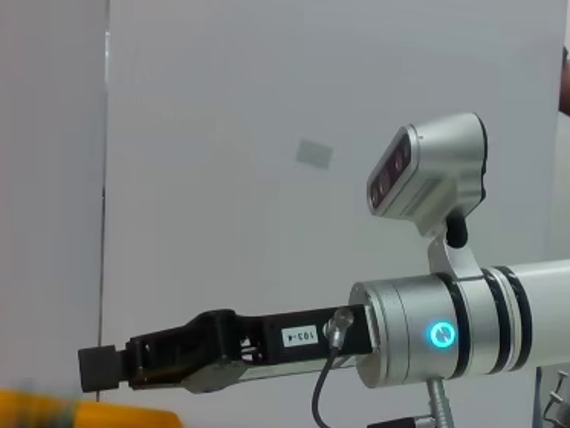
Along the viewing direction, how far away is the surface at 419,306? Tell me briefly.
In this image, the depth of the surface at 419,306 is roughly 51.9 centimetres.
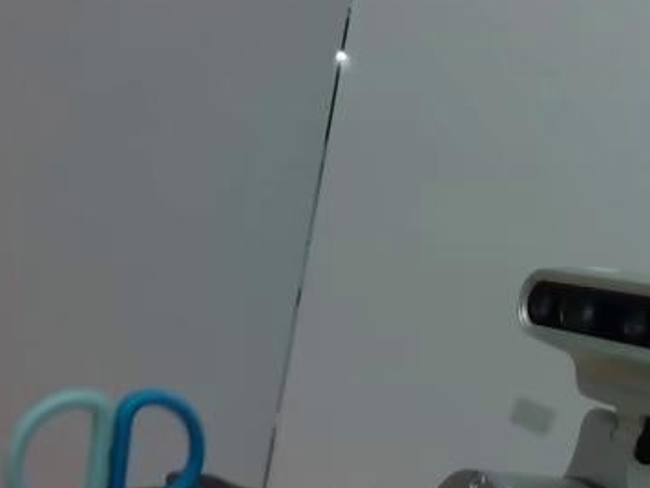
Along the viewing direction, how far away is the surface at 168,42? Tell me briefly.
In this image, the depth of the surface at 168,42 is roughly 67.1 centimetres.
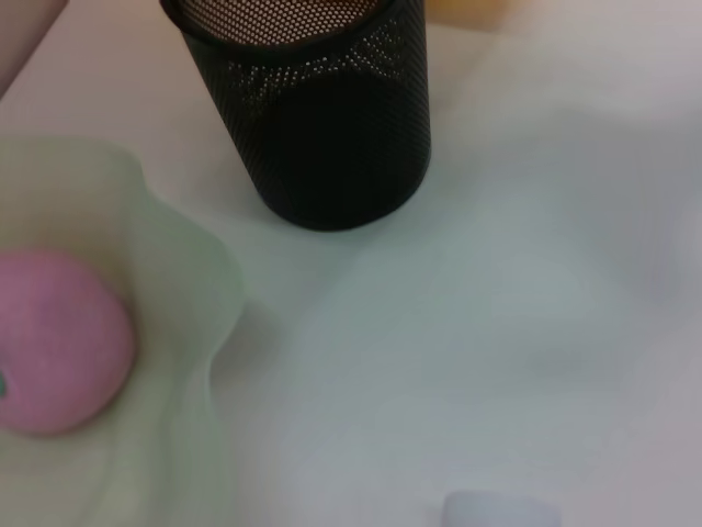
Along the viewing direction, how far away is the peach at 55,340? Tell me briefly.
In this image, the depth of the peach at 55,340 is roughly 22.0 centimetres.
